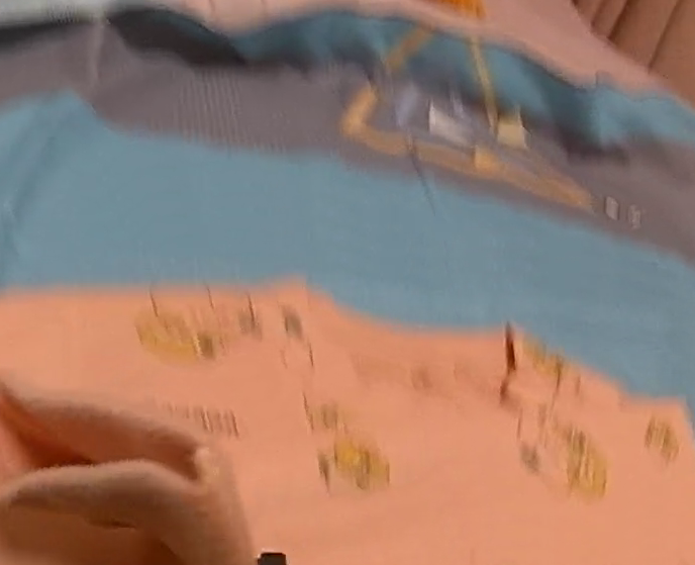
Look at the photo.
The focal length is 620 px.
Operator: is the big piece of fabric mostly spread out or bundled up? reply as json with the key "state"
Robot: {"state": "mostly spread out"}
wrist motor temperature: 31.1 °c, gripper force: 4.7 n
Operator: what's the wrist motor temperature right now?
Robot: the wrist motor is at 31.1 °c.
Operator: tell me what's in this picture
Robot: a blurry close-up of printed fabric with peach, blue and grey areas, small yellowish motifs and some soft folds.
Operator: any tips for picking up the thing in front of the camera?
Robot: pinch a raised fold and lift gently
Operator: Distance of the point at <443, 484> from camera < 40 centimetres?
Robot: Yes.
